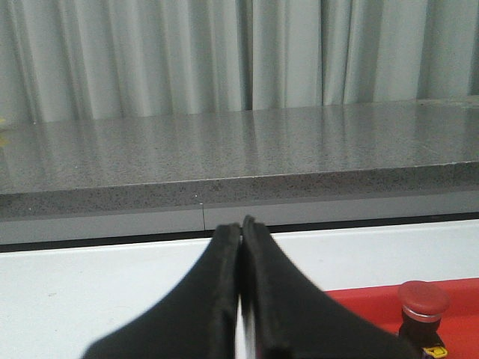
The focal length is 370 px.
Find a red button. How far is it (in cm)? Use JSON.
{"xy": [421, 297], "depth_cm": 29.6}
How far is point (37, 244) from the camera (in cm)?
57.9
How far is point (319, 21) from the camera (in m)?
0.966
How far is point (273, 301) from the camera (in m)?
0.070
